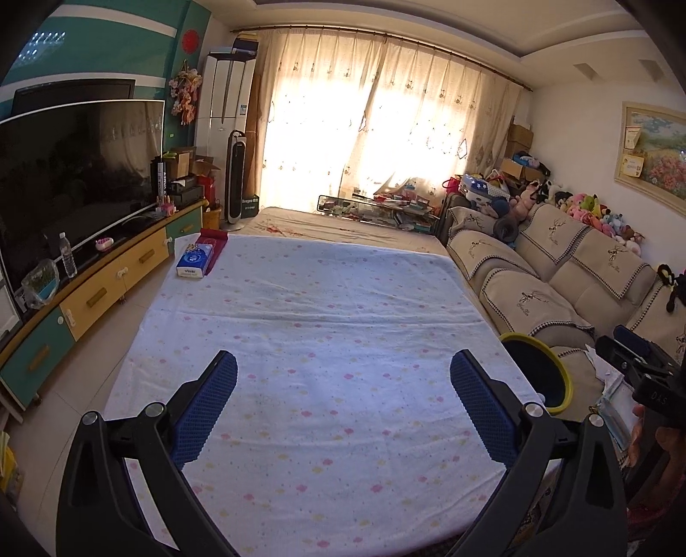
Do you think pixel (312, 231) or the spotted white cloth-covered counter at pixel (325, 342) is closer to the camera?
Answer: Closer: the spotted white cloth-covered counter at pixel (325, 342)
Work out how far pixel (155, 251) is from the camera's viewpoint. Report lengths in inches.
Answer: I'd say 58.7 inches.
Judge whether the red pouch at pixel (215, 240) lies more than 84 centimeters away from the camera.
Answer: no
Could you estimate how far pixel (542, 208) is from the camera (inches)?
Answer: Around 69.8 inches.
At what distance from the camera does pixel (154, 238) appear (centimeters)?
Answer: I'd estimate 145.1 centimeters.
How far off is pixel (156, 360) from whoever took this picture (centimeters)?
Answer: It's roughly 26.3 centimeters from the lens.
